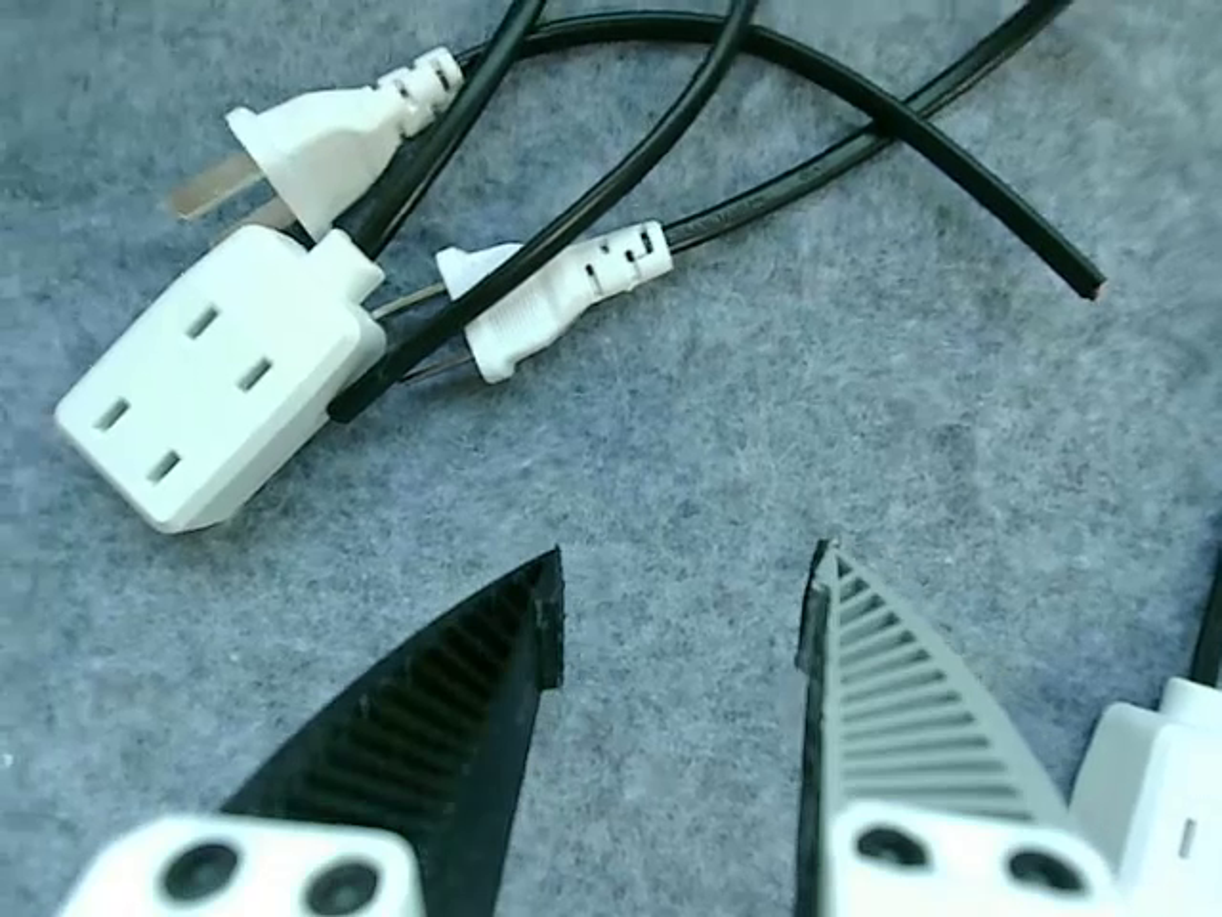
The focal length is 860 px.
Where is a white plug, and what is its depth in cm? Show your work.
Pixel: (218, 383)
Opposite edges: (114, 487), (354, 246)
Apparent size = √((354 − 114)² + (487 − 246)²) = 340 px
Physical size ≈ 5.8 cm
Depth = focal length × physical size ÷ apparent size = 860 × 5.8 ÷ 340 = 14.7 cm
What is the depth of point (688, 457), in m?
0.168
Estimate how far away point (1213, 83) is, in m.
0.165
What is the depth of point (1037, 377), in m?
0.167
